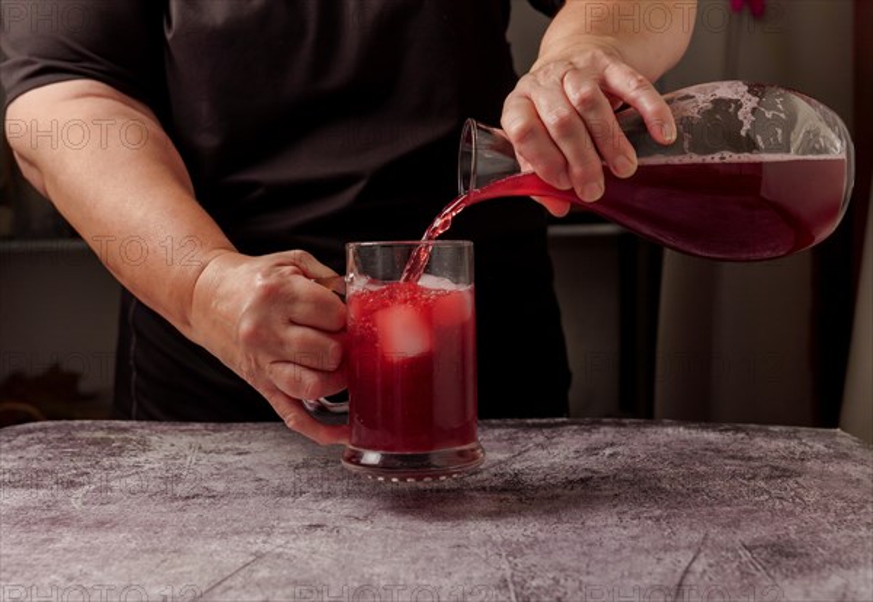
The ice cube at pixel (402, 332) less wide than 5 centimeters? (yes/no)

Yes

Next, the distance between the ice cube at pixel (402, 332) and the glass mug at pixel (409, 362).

1.9 centimeters

